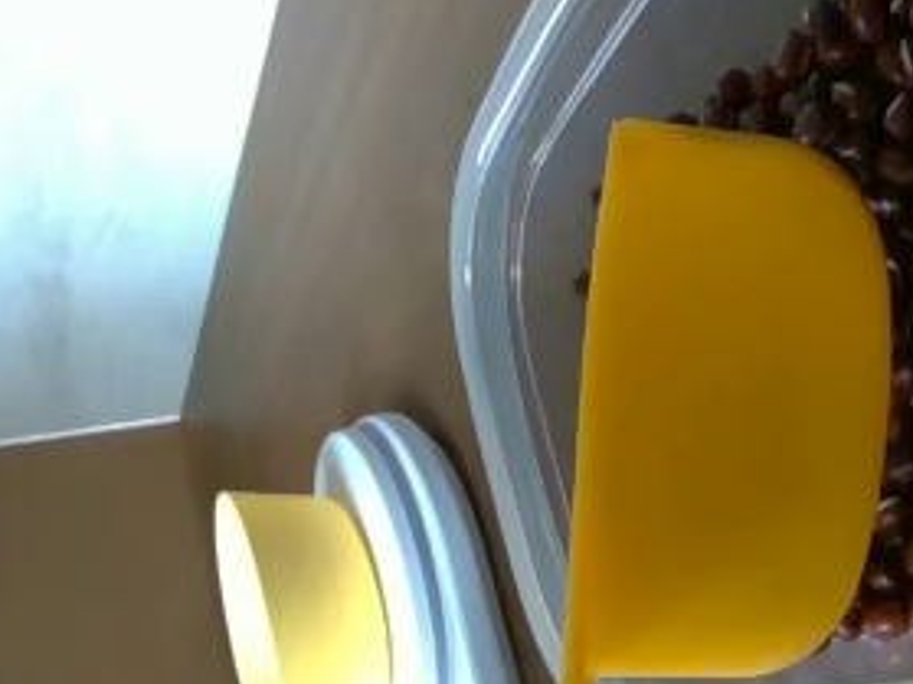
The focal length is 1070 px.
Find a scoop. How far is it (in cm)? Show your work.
Pixel: (734, 407)
Endpoints: (576, 454), (880, 476)
Apparent size = √((880 − 576)² + (476 − 454)²) = 305 px
Physical size ≈ 2.9 cm
Depth = focal length × physical size / apparent size = 1070 × 2.9 / 305 = 10.2 cm
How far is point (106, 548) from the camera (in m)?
1.168
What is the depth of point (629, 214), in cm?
10.0
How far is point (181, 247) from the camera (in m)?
0.847
